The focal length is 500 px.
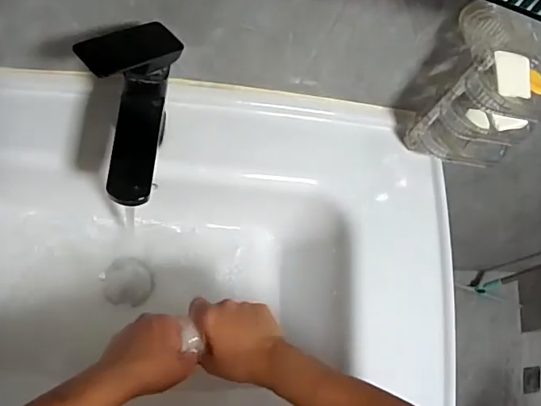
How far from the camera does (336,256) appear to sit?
0.613 meters

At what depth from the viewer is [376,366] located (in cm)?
56.4

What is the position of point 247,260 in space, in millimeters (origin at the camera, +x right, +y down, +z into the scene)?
(-31, 77, 666)

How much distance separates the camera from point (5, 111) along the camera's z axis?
540 mm

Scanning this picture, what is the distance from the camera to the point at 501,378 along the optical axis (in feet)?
5.228

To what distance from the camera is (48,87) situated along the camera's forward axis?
54.8 centimetres

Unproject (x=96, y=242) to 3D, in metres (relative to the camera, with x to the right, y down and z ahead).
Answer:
(-0.222, 0.052, 0.609)

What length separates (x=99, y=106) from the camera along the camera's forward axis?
57.2cm

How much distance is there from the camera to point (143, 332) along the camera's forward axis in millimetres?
464

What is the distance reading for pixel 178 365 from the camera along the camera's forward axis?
0.479 m

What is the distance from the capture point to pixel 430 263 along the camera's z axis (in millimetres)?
615

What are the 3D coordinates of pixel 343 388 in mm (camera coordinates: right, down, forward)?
(67, 159, 408)
